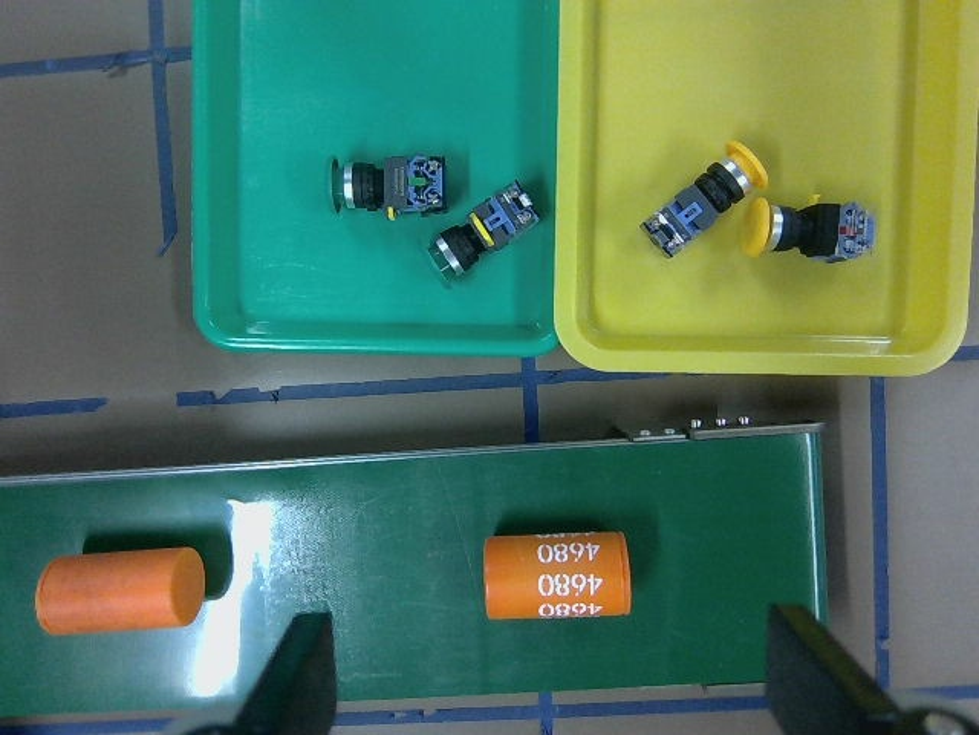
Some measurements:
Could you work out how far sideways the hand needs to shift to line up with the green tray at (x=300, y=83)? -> 14.4 cm left
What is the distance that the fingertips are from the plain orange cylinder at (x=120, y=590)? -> around 35.0 cm
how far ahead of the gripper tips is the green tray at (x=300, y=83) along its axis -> around 35.1 cm
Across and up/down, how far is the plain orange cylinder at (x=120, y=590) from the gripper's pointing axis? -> 23.0 cm left, 10.0 cm down
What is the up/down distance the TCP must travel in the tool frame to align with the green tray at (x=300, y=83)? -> 21.4 cm up
